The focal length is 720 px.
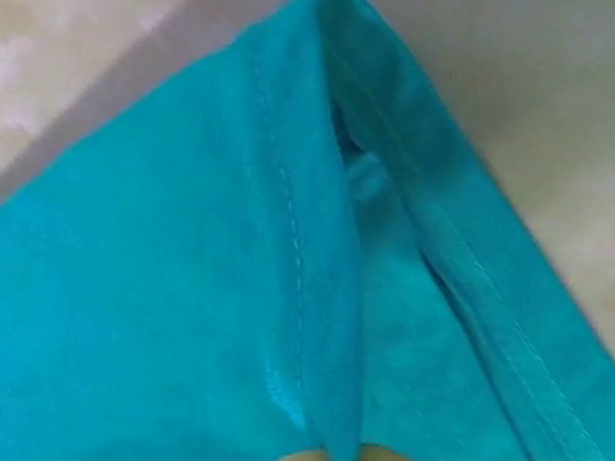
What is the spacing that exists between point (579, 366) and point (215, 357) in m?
0.08

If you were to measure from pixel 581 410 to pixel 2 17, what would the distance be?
16.1 centimetres

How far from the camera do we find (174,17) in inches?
6.24

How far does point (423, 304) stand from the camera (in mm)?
142

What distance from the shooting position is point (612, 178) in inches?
5.07

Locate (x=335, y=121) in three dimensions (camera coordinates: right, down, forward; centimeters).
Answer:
(0.6, -2.2, 14.2)

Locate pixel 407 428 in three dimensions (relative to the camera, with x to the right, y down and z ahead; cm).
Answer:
(2.0, 4.0, 14.4)

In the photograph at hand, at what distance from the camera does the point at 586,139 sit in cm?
12.9

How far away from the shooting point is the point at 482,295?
5.46 inches

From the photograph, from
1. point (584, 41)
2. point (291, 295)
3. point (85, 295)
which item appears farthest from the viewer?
point (85, 295)

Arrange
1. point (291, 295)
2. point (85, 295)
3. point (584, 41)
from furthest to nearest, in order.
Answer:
point (85, 295) > point (291, 295) > point (584, 41)

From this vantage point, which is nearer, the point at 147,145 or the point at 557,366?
the point at 557,366

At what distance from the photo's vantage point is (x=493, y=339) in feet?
0.46

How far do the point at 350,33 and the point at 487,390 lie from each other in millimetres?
75

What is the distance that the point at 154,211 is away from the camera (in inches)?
6.43

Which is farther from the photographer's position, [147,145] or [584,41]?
[147,145]

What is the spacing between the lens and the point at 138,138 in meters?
0.16

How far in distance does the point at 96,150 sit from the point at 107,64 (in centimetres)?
2.0

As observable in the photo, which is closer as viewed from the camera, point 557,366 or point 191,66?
point 557,366

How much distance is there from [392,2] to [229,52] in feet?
0.12

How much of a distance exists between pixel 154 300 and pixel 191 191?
27 millimetres

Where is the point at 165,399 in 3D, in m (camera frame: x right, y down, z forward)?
(-0.033, 0.039, 0.167)

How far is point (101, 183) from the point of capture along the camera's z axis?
16.8 cm
